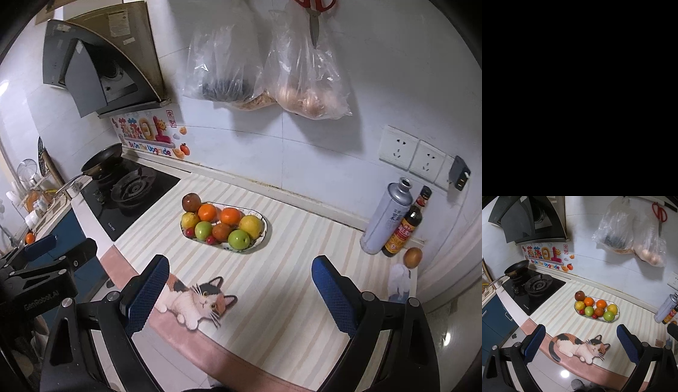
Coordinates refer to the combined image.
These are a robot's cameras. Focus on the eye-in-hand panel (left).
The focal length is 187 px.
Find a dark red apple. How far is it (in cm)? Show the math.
Location: (191, 202)
Opposite edges: (181, 202), (201, 202)
Size in pixels = 201 − 181 = 20 px
Real size ≈ 6.5 cm
Depth = focal length × real size ÷ size in pixels = 187 × 6.5 ÷ 20 = 60.8 cm
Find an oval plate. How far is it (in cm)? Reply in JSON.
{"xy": [265, 224], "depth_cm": 54.3}
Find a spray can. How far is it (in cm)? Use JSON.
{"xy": [386, 223], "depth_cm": 35.6}
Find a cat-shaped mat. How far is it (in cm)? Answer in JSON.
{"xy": [196, 301], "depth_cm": 42.5}
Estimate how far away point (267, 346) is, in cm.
33.0
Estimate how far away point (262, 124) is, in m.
0.488
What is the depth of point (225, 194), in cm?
69.9
